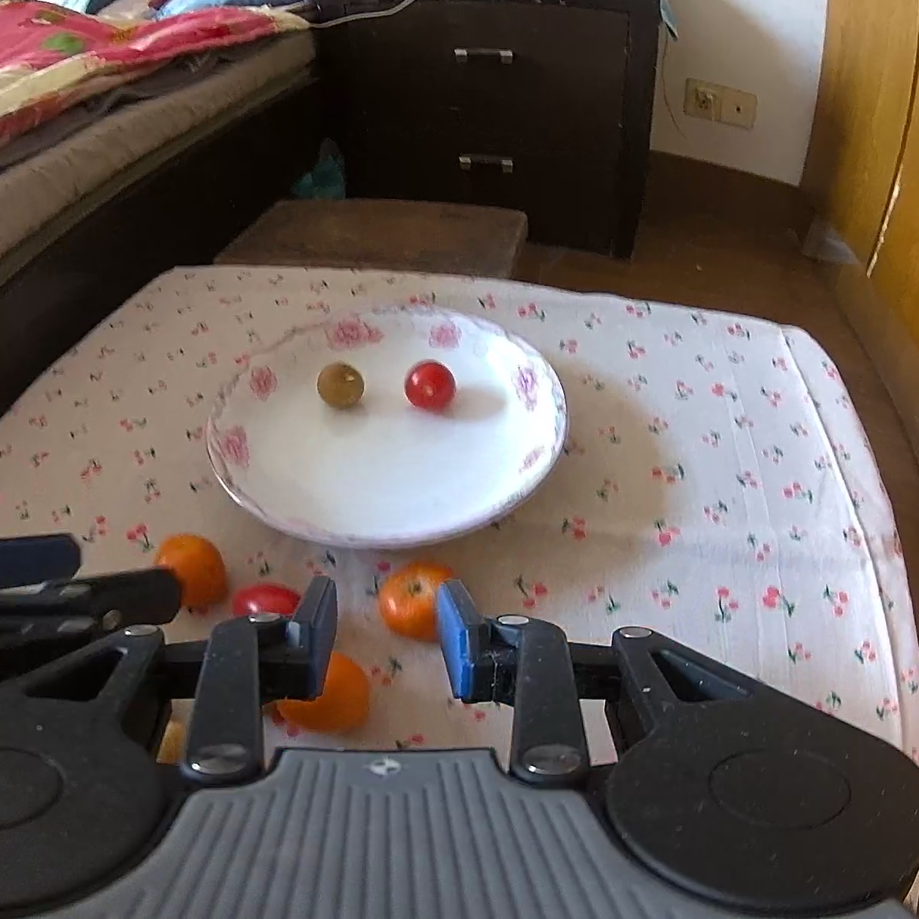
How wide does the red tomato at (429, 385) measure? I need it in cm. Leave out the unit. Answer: 2.9
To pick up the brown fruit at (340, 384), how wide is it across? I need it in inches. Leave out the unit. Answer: 1.1
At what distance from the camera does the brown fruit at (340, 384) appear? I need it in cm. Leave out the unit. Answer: 31.9
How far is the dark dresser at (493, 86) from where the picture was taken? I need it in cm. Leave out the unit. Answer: 76.8
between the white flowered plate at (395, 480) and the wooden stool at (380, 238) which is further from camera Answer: wooden stool
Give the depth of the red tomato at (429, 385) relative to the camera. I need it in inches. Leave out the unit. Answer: 12.1
